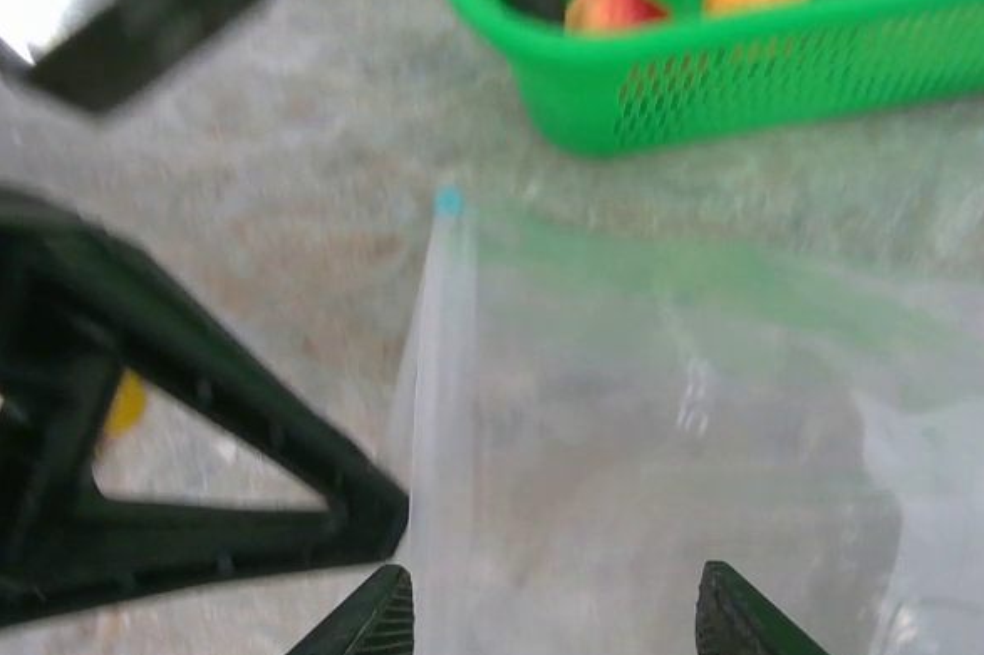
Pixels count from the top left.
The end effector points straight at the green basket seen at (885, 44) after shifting 5.7 inches right and 2.9 inches up.
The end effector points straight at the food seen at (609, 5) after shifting 1.1 inches right and 3.5 inches up.
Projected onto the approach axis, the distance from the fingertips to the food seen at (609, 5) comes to 10.8 inches.
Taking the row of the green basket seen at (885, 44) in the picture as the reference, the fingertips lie below it.
